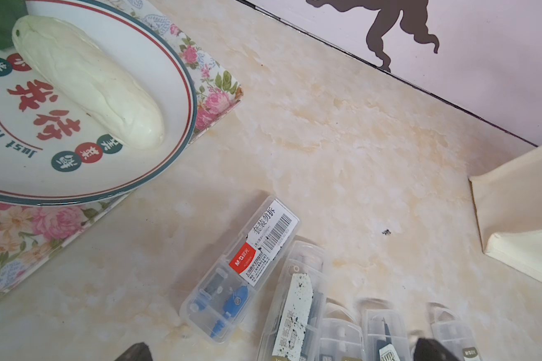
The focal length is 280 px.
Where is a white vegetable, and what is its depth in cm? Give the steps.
Pixel: (54, 46)
Edges: (72, 100), (109, 58)
Span in the image = √((109 - 72)² + (100 - 58)²) = 56 px
Real span ≈ 3.9 cm
Distance from the camera = focal length × real span / span in the image = 280 × 3.9 / 56 = 19.5 cm
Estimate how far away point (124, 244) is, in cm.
21.3
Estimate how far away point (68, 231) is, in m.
0.199
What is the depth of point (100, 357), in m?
0.180
